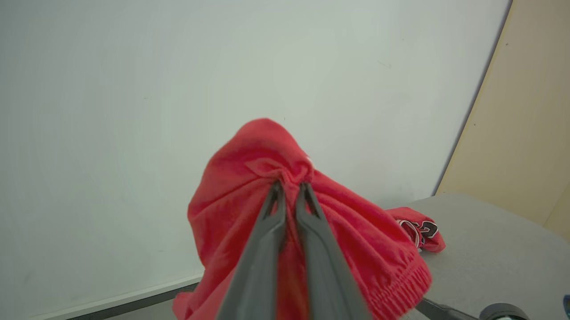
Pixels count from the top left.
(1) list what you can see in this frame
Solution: Gripper fingers holding red fabric, another red cloth item with a black and white marking, a grey surface, a white wall, a tan panel, and some dark hardware at the lower right.
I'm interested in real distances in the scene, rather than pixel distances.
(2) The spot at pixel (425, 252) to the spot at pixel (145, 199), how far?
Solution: ~68.4 cm
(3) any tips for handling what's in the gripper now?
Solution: Keep the pinch closed, move slowly, avoid snagging.
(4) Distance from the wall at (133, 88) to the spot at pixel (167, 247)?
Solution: ~41.4 cm
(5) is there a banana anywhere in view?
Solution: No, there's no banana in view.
